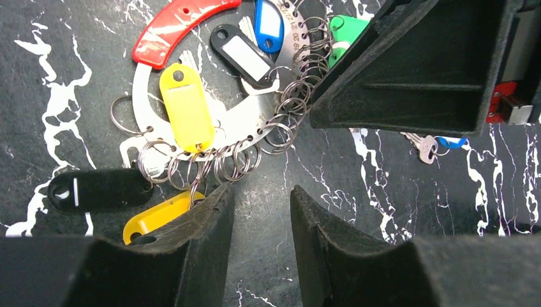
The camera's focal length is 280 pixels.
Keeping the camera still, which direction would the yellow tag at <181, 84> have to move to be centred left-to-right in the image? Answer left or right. right
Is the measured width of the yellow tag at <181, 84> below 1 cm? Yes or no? No.
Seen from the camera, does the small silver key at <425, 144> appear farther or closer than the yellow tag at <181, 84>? farther
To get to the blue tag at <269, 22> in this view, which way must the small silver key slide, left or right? left
